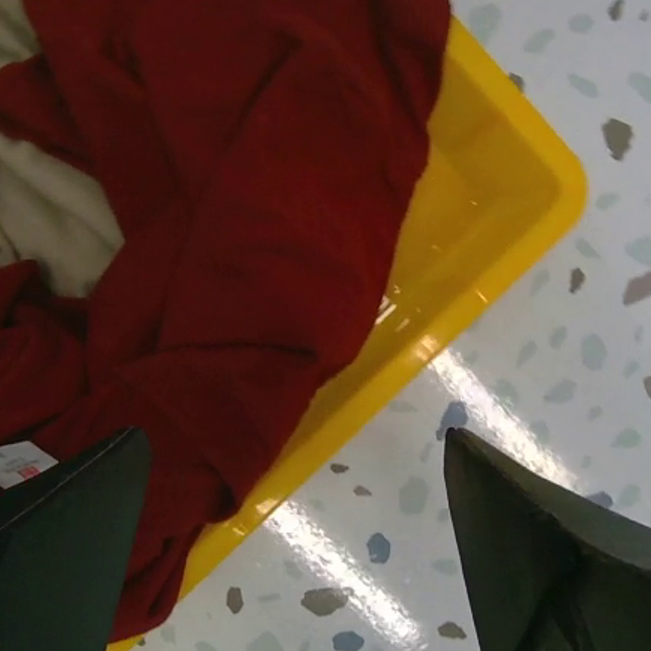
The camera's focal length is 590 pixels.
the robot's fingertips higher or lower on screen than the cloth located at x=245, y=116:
Lower.
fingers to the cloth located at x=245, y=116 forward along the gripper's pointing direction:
0.105m.
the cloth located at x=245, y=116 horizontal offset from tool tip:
Left: 0.018m.
